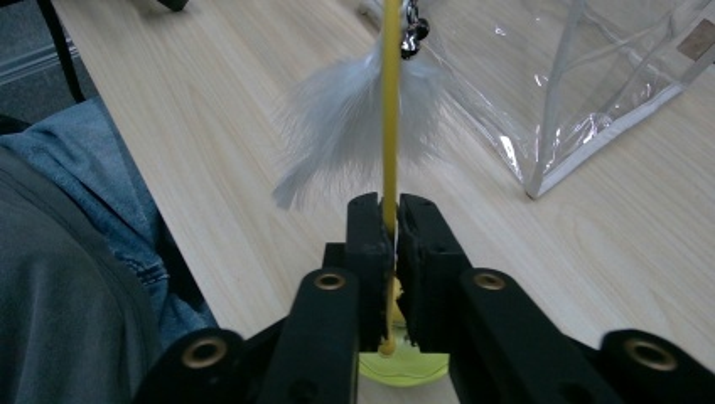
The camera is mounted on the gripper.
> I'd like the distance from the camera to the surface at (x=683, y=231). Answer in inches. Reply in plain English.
Along the camera's viewing axis, the surface at (x=683, y=231) is 10.8 inches out.
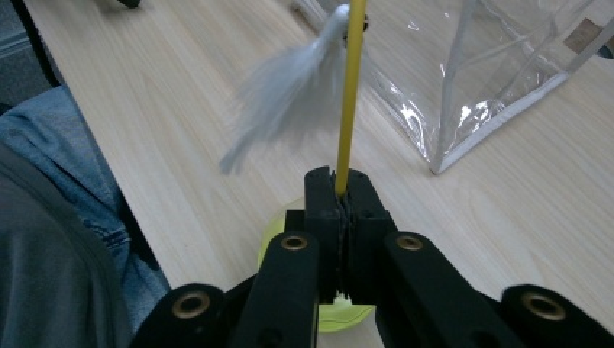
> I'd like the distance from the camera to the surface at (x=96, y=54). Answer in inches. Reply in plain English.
Along the camera's viewing axis, the surface at (x=96, y=54) is 12.9 inches out.
